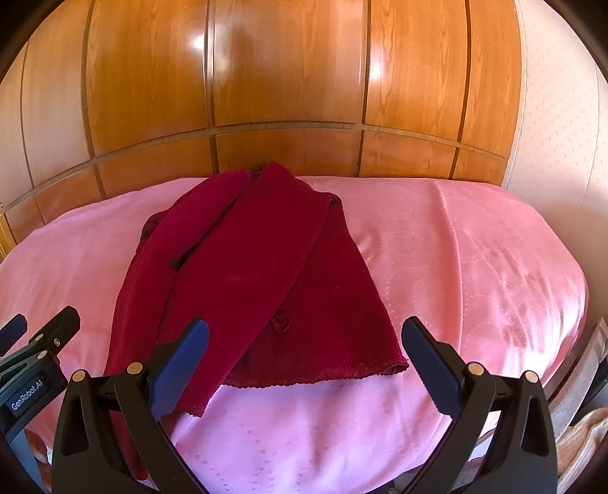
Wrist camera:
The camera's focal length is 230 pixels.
Tell me the distance from the viewpoint to the dark red garment at pixel column 262, row 277. Report lengths in centimeters. Answer in JSON.
=> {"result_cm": 23.2}
Depth of the spot at column 470, row 193 from the viewer? Report lengths in centimeters. Answer in JSON.
=> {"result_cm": 47.2}
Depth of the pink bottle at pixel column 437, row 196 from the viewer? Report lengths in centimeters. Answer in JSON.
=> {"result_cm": null}
Find the pink bedspread and give the pixel. Answer in JSON.
=> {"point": [475, 266]}
How far would I have to move to get from the spot at column 376, row 357 to the spot at column 344, row 446 in a straight line? Report lengths in centimeters. Answer in JSON.
=> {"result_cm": 7.9}
